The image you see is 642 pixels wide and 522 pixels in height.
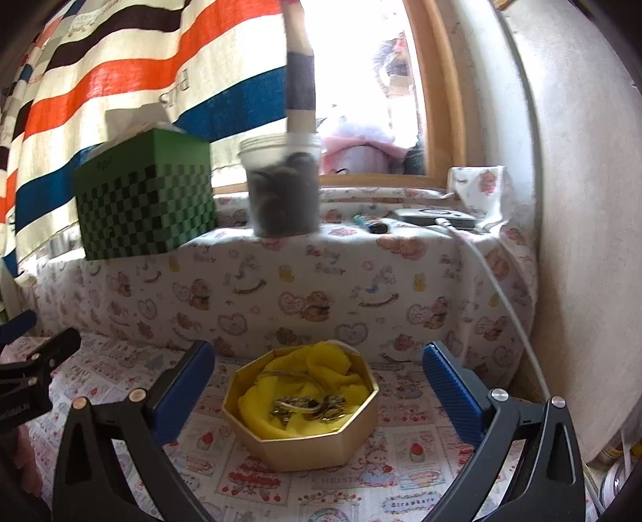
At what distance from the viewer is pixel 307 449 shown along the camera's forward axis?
12.8 centimetres

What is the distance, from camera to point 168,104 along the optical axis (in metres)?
0.283

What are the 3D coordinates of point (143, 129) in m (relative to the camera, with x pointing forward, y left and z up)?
(0.185, 0.194, 0.155)

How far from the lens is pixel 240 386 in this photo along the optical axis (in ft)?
0.649

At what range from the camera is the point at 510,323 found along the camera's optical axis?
23.8 centimetres

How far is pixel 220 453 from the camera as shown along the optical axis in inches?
5.76

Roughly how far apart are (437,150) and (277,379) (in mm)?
396

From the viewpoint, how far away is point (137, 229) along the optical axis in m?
0.209

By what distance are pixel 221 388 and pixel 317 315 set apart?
0.132 meters

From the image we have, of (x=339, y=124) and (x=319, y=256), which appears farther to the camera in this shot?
(x=339, y=124)

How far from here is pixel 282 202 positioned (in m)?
0.237

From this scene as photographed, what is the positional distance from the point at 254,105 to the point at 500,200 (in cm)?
30.9

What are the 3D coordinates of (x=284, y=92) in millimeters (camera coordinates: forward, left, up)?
(200, 36, 181)

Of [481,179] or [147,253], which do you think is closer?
[147,253]

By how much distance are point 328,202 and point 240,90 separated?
0.615 feet

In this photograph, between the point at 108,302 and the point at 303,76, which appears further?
the point at 108,302

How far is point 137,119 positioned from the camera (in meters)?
0.217
